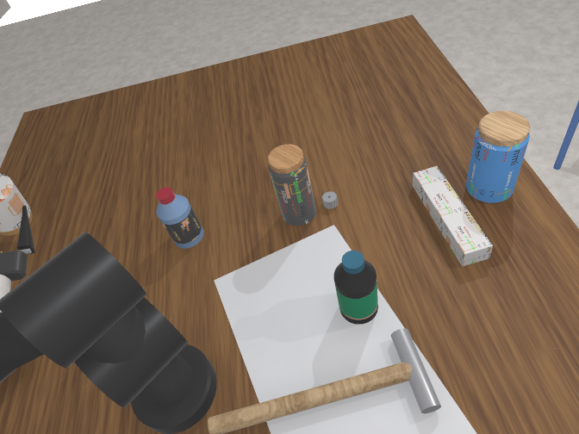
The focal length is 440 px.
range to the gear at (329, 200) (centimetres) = 82.2
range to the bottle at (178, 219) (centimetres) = 77.6
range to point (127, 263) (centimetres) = 83.9
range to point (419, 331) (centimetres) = 65.0
